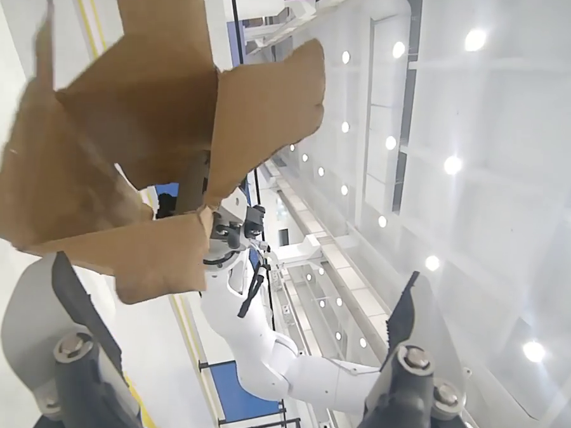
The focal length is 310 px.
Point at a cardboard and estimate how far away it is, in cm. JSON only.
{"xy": [155, 108], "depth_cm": 15.7}
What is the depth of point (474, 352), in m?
4.716
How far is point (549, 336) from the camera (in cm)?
368.5
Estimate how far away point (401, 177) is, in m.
5.618
